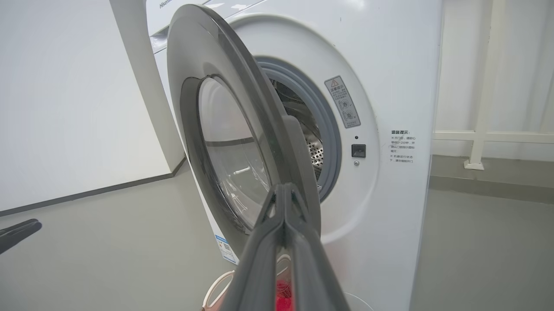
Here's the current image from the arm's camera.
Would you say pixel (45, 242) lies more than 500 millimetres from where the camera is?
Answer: Yes.
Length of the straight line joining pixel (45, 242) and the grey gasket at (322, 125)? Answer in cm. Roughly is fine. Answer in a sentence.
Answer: The 3D distance between pixel (45, 242) and the grey gasket at (322, 125) comes to 151 centimetres.
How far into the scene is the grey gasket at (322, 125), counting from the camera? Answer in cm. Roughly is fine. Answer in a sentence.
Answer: The camera is separated from the grey gasket at (322, 125) by 34 centimetres.
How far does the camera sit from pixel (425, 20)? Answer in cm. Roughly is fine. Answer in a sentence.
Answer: The z-distance from the camera to pixel (425, 20) is 22 centimetres.
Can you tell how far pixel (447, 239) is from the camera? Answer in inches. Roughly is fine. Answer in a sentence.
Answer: Pixel (447, 239) appears at a camera distance of 26 inches.
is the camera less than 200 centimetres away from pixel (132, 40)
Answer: Yes.
